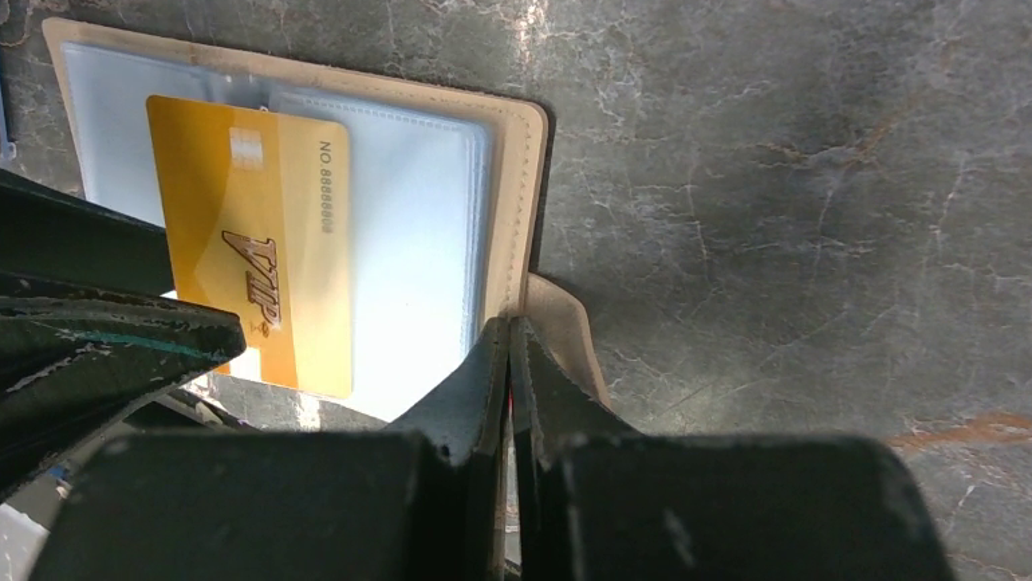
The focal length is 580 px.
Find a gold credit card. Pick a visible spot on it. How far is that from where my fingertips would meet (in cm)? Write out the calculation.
Where the fingertips would meet: pixel (511, 328), depth ~ 14.9 cm
Gold credit card: pixel (252, 165), depth ~ 14.9 cm
Ahead = object depth - fingertip depth = 14.9 - 14.9 = 0.0 cm
Right of the fingertips ~ -6.7 cm
Down from the fingertips ~ -4.2 cm
Total distance = sqrt(ahead**2 + right**2 + down**2) = sqrt(0.0**2 + (-6.7)**2 + (-4.2)**2) = 7.9 cm
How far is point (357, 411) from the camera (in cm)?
19.1
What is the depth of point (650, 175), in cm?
12.6
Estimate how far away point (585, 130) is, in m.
0.13
